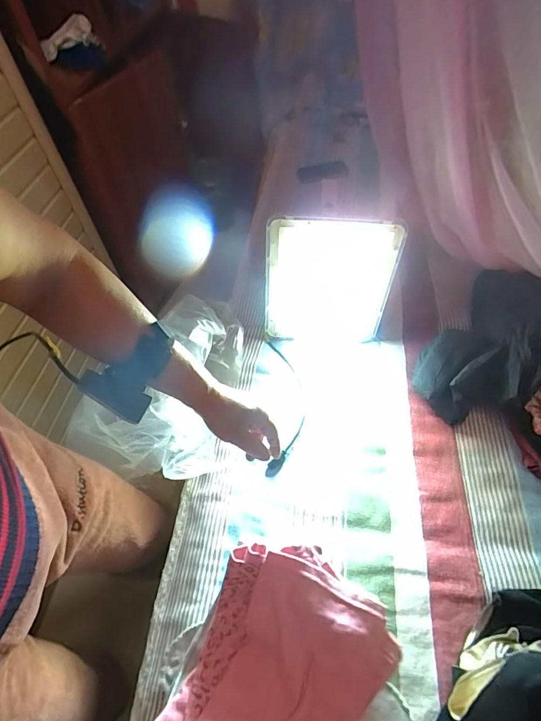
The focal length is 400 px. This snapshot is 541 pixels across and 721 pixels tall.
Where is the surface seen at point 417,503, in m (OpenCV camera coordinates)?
(0.229, 0.223, 0.619)

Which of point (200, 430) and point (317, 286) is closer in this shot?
point (200, 430)

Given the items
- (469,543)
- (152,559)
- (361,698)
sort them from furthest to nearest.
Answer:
(152,559)
(469,543)
(361,698)

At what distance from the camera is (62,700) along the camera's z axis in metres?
0.530

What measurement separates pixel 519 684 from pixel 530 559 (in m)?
0.189

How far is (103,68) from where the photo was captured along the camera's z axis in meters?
1.164

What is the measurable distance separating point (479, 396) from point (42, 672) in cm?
73.1

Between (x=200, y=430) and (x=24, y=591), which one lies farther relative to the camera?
(x=200, y=430)

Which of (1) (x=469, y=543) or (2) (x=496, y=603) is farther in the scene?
(1) (x=469, y=543)

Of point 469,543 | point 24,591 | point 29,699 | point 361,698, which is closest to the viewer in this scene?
point 24,591

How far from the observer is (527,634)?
0.485 metres

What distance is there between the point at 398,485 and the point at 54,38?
1.512 meters

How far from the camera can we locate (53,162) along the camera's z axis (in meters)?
0.998

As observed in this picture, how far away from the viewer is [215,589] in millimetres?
558

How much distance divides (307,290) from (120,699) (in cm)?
94.1

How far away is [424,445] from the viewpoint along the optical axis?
67.2 centimetres

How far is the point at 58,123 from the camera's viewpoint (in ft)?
3.236

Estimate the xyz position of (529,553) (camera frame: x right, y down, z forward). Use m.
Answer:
(0.371, 0.277, 0.568)

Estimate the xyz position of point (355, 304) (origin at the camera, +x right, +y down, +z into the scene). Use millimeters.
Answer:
(165, -109, 769)

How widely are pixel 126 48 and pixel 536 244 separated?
1.244m

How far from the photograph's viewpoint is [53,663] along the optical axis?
53.9 centimetres

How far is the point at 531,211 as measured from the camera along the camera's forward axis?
0.514 meters

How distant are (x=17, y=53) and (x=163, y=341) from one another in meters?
0.939
